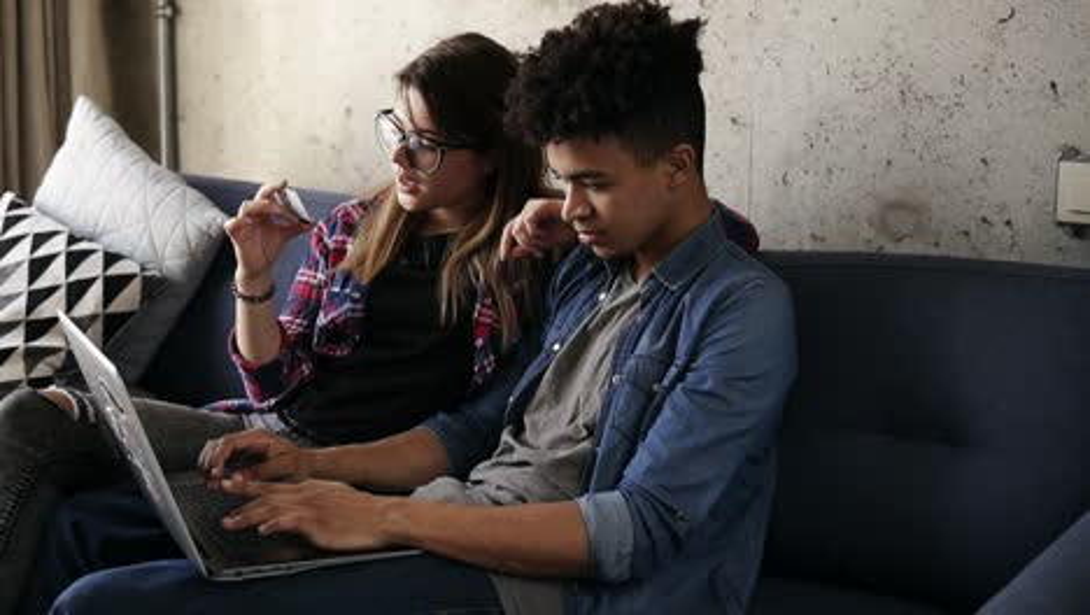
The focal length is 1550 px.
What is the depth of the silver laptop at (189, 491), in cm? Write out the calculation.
Endpoints: (57, 314), (416, 554)
Real span ≈ 45.8 cm
Apparent span = √((416 − 57)² + (554 − 314)²) = 432 px
Distance from the camera = focal length × real span ÷ apparent span = 1550 × 45.8 ÷ 432 = 164.3 cm
